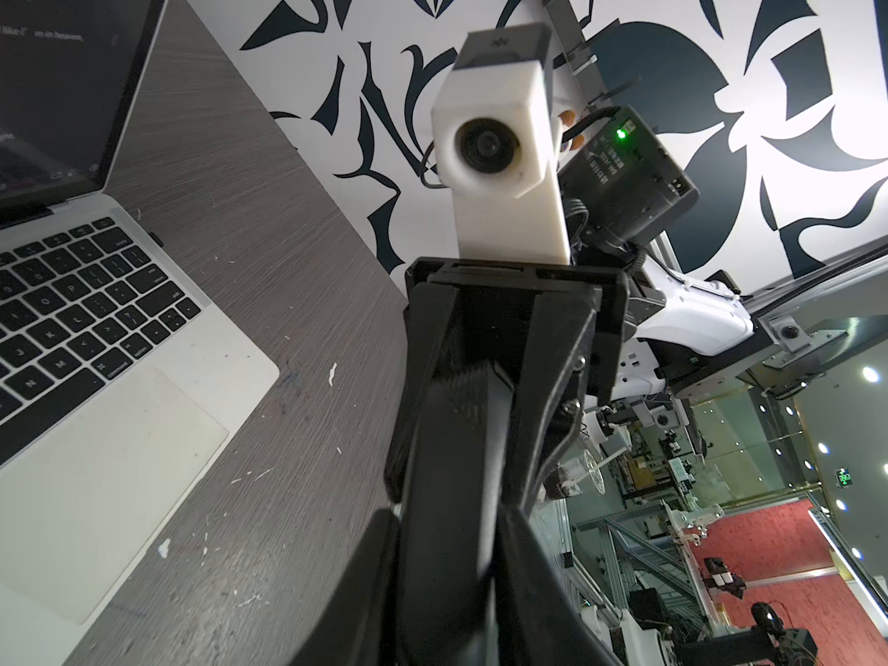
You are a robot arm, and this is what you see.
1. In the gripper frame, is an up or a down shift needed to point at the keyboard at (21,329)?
down
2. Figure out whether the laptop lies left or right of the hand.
left
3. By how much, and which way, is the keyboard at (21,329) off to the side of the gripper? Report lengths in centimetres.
27.6 centimeters to the left
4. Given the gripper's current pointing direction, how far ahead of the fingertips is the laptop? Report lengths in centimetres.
15.1 centimeters
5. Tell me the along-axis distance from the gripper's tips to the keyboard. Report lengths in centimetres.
15.4 centimeters
